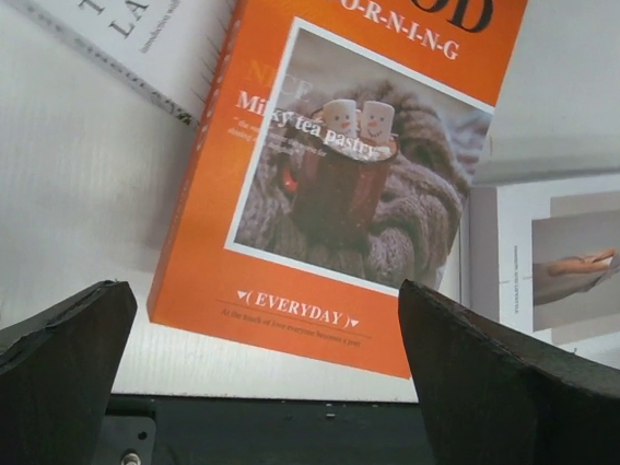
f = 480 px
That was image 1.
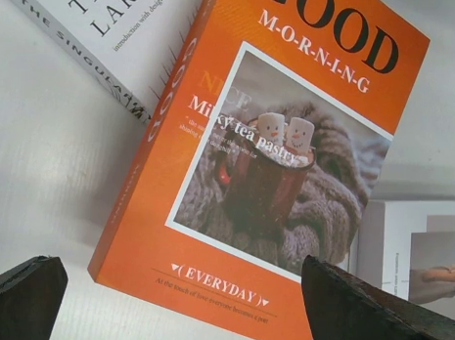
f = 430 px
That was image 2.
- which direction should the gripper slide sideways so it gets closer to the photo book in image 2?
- Right
